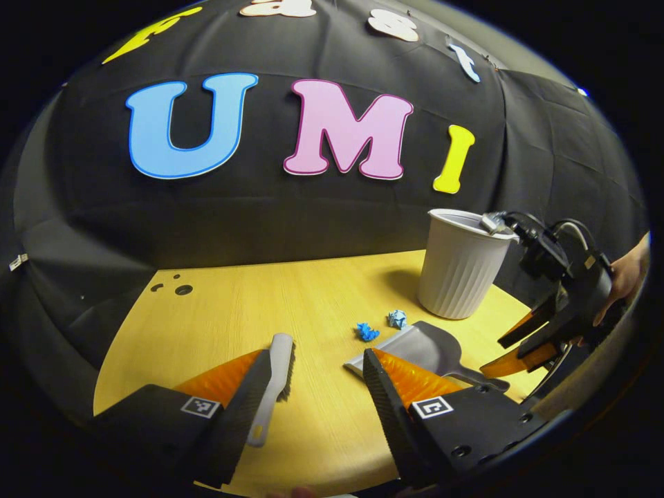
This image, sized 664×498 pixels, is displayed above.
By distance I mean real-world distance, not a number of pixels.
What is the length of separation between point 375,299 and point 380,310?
50 mm

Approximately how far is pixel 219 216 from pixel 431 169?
71.3 centimetres

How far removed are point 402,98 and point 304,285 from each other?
2.334ft

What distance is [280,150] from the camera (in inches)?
20.07

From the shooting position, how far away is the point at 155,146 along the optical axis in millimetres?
341

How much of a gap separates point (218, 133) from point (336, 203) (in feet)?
1.320

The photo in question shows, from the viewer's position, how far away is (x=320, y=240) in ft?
2.370

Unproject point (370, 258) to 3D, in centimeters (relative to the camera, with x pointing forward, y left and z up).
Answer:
(83.7, -14.4, -3.9)

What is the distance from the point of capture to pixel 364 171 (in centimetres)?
62.7

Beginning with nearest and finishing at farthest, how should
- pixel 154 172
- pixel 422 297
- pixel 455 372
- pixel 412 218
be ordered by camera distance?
pixel 455 372 < pixel 154 172 < pixel 422 297 < pixel 412 218

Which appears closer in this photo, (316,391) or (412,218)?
(316,391)

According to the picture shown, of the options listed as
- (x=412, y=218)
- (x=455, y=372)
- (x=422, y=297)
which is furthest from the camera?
(x=412, y=218)

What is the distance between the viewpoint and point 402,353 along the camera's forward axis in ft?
1.223

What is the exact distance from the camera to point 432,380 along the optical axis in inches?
3.74

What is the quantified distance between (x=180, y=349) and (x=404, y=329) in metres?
0.474

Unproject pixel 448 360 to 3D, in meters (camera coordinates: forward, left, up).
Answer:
(0.322, -0.217, -0.229)

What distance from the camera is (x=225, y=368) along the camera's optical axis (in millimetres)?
108

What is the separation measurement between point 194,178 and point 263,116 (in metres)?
0.247

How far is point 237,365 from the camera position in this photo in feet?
0.378

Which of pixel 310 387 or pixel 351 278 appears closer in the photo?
pixel 310 387

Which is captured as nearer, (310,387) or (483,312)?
(310,387)

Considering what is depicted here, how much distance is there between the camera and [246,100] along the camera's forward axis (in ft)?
1.288

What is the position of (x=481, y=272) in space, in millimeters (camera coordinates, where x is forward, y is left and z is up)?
(400, -322, -54)
